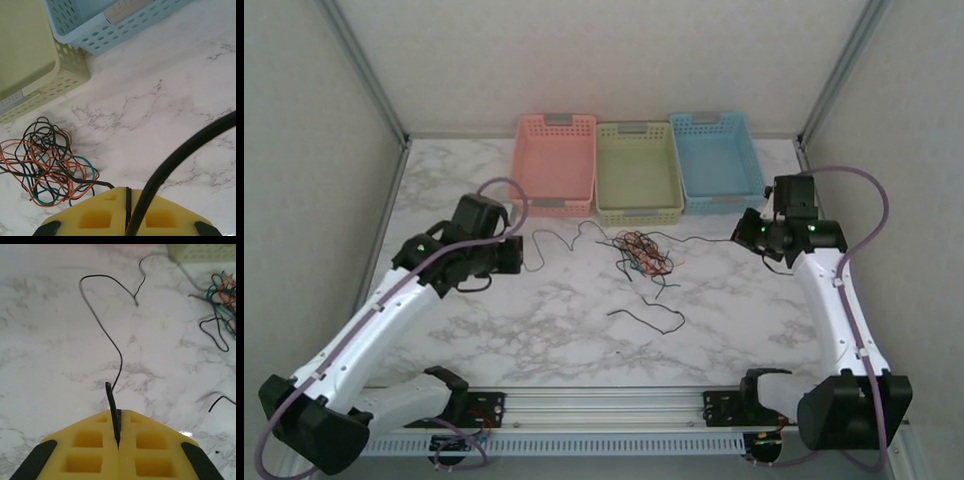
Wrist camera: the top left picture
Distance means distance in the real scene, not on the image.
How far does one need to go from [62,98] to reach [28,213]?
205mm

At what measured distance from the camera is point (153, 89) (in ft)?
0.923

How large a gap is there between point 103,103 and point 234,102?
17.3 cm

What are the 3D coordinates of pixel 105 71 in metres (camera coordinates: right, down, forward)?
(-0.019, -0.069, 0.313)

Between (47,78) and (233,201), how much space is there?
0.259m

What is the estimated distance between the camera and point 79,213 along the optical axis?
0.069 m

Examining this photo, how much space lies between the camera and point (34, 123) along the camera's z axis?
14.33 inches

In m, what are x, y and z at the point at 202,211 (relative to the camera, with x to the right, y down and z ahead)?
(0.103, 0.114, 0.248)

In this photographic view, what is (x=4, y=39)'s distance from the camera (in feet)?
1.319

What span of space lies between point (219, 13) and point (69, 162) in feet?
0.948

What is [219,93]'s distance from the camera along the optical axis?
247 mm

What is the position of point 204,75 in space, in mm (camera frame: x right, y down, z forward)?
(107, -52, 255)

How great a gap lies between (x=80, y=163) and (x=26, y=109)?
0.409 feet

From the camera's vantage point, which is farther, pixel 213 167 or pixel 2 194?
pixel 2 194

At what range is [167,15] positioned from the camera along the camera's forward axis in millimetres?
273

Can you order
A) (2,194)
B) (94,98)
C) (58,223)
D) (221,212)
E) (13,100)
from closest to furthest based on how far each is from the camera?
(58,223)
(221,212)
(13,100)
(94,98)
(2,194)

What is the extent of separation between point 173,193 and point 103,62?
0.207 m

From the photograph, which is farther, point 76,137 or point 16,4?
point 16,4

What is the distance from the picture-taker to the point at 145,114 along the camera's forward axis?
0.285 metres

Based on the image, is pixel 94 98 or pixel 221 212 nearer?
pixel 221 212

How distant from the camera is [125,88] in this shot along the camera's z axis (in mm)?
298

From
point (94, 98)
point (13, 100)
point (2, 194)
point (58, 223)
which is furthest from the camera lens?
point (2, 194)

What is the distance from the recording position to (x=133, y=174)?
287 millimetres
